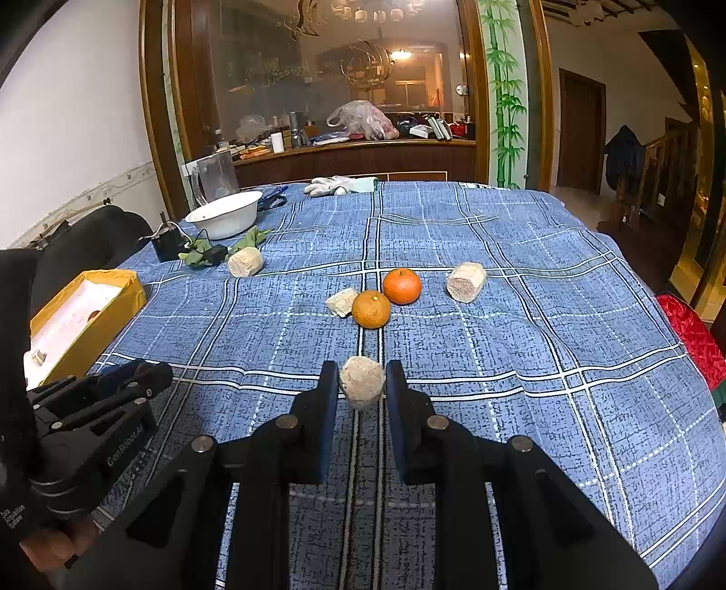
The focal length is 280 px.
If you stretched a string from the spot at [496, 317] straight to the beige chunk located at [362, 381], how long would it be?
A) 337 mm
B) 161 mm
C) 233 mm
B)
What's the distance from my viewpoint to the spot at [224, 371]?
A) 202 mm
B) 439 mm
A)
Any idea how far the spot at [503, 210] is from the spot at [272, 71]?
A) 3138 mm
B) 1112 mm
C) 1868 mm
B)
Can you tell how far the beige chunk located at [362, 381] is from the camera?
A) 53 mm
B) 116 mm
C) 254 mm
B)
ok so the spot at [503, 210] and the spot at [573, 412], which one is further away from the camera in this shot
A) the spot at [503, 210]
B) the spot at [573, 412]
A)
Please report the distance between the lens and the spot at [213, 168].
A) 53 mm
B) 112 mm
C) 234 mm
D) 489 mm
D)
